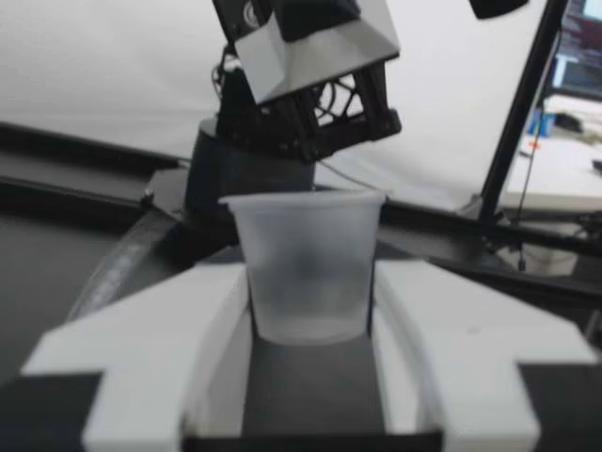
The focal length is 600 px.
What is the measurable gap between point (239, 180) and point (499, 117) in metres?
0.403

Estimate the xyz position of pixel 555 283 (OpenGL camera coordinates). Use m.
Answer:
(0.246, -0.064, -0.626)

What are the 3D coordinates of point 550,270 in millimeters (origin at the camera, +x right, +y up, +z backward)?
(276, -57, -717)

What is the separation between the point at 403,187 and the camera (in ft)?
2.739

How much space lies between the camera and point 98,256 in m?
0.486

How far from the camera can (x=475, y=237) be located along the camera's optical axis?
74.3cm

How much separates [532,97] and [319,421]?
1.673ft

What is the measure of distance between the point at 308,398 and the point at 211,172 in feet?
0.809

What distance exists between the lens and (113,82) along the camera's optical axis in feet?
2.702

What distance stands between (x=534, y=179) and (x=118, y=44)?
732 millimetres

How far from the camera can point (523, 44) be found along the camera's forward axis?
2.439ft

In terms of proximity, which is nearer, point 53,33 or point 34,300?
point 34,300

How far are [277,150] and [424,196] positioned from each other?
32.6 centimetres

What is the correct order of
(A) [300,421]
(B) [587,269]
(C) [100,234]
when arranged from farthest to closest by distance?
1. (B) [587,269]
2. (C) [100,234]
3. (A) [300,421]

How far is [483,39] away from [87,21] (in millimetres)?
508

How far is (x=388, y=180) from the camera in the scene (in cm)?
83.6

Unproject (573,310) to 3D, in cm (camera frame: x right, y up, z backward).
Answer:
(25.7, -8.9, -60.6)

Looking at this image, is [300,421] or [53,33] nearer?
[300,421]

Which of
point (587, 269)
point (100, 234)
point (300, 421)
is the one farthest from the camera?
point (587, 269)

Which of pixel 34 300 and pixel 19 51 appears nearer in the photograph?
pixel 34 300

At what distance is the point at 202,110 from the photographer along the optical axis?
88.0cm

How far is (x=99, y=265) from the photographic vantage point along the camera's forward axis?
18.59 inches

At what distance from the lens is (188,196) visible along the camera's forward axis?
0.566 meters
